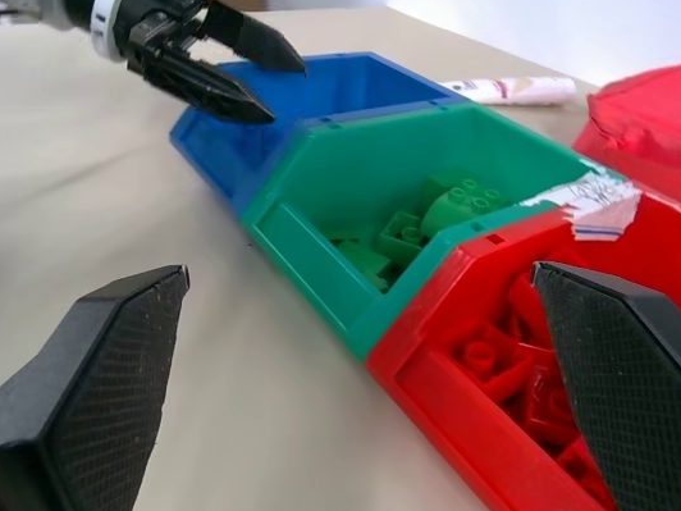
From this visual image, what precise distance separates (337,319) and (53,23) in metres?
0.245

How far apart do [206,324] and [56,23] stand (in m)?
0.202

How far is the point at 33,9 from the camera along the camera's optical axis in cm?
28.4

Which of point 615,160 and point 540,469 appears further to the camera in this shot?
point 615,160

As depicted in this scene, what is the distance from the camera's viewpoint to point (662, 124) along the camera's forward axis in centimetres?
41.2

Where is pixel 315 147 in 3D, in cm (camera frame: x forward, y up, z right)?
(27.2, 5.8, -1.3)

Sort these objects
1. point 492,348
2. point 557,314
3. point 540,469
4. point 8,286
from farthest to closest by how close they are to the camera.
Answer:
point 8,286
point 492,348
point 540,469
point 557,314

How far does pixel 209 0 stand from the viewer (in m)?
0.314

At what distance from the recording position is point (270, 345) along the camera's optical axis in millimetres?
252

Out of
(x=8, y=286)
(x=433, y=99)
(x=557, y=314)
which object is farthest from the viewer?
(x=433, y=99)

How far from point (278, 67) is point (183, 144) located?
0.279ft

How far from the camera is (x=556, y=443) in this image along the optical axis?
0.192m

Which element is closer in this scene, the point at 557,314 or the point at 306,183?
the point at 557,314

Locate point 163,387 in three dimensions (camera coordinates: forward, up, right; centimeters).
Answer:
(8.8, -2.3, -3.1)

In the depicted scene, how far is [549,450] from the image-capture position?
192 mm

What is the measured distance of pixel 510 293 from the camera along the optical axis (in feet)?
0.741

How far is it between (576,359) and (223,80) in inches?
9.39

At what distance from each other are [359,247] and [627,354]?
217mm

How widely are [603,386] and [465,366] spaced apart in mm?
134

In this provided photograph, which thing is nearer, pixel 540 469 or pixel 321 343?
pixel 540 469

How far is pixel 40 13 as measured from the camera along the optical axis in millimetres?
288

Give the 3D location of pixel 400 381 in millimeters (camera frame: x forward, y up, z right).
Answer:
(207, -51, 24)

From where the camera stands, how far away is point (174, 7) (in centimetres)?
28.5
